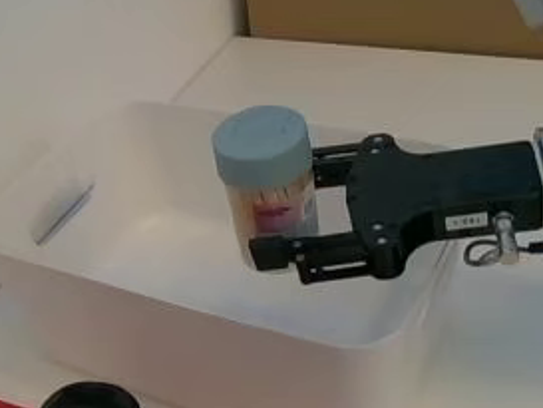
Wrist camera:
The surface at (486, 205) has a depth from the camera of 39 centimeters.
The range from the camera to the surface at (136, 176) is 65 centimeters.
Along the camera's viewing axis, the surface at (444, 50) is 91 centimeters out.
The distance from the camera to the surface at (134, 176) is 65 centimeters.
